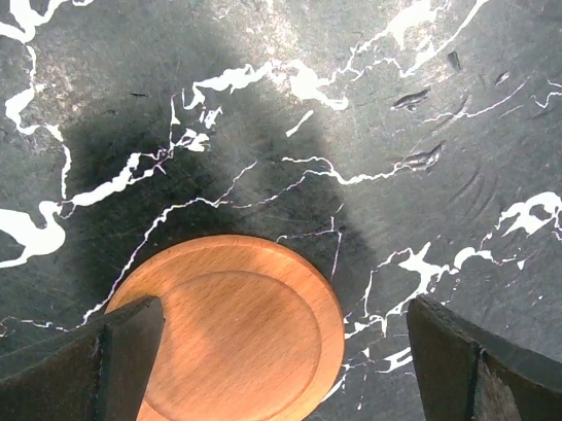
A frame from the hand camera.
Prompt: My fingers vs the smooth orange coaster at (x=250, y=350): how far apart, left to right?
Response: left 1.1 cm

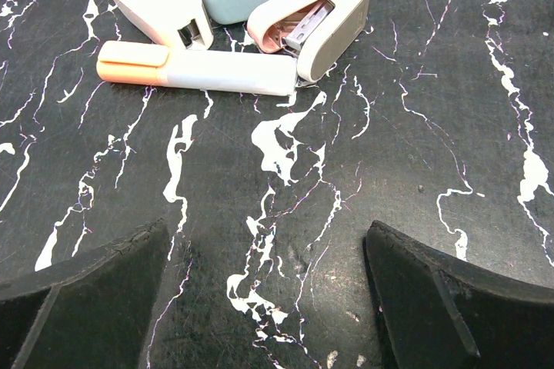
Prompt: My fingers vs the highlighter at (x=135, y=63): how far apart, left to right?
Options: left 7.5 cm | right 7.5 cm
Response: left 7.5 cm

